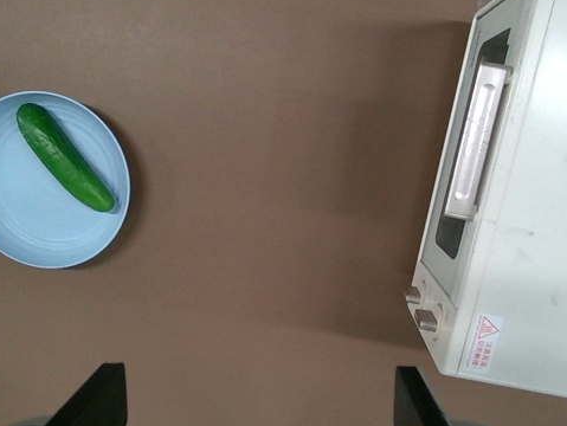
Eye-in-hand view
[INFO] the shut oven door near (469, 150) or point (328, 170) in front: shut oven door near (469, 150)
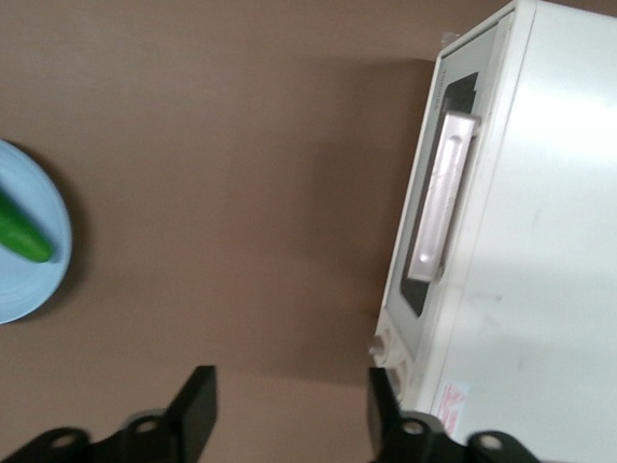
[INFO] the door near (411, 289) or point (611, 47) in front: point (611, 47)
